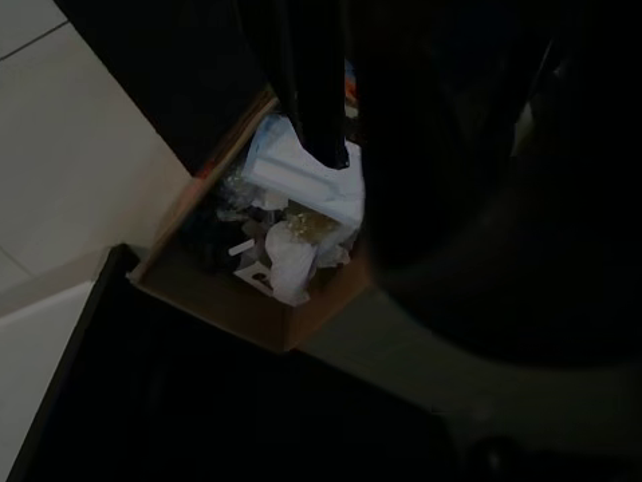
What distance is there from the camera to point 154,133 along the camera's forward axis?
2.597 ft

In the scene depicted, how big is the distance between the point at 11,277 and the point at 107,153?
1.129 ft

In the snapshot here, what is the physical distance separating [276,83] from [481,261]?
0.130 feet

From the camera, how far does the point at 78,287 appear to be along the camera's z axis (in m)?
0.884

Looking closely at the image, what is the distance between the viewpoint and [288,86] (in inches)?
3.03

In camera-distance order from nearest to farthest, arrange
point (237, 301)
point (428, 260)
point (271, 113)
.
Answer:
point (428, 260), point (271, 113), point (237, 301)

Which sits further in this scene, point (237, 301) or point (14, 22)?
point (237, 301)

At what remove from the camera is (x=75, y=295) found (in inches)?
34.26

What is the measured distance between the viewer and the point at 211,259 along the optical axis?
837 millimetres

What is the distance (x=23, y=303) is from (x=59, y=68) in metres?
0.425

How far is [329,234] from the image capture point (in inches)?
29.38

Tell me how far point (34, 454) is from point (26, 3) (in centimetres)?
54.8

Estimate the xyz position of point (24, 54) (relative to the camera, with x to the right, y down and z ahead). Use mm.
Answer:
(-391, -247, 716)

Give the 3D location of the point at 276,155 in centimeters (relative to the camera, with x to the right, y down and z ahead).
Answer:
(-5.5, -10.7, 67.3)

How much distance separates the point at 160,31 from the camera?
0.697 metres

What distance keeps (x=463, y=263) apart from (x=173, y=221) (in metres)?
0.672

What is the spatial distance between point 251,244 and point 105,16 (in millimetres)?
360

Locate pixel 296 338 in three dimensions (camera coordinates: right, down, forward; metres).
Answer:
(-0.037, 0.153, 0.853)

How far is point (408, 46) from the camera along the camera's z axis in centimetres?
6.8

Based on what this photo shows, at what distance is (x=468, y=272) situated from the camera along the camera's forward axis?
0.068 m

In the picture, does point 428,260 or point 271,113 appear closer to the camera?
point 428,260

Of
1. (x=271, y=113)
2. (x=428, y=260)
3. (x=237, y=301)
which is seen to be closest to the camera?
(x=428, y=260)
